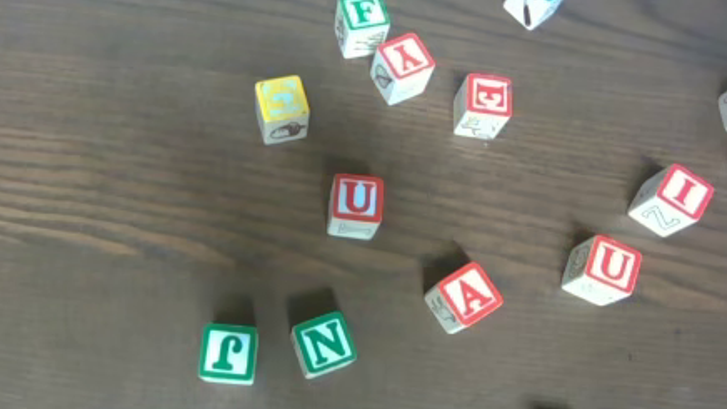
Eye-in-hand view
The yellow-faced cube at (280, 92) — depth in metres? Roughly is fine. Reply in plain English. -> 0.35 m or so.
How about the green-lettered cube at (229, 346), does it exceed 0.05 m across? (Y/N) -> N
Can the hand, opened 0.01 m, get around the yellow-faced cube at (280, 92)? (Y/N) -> N
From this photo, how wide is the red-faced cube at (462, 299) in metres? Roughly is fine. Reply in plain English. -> Somewhere near 0.04 m.
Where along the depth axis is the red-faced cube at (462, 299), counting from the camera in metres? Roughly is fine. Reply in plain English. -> About 0.32 m from the camera.
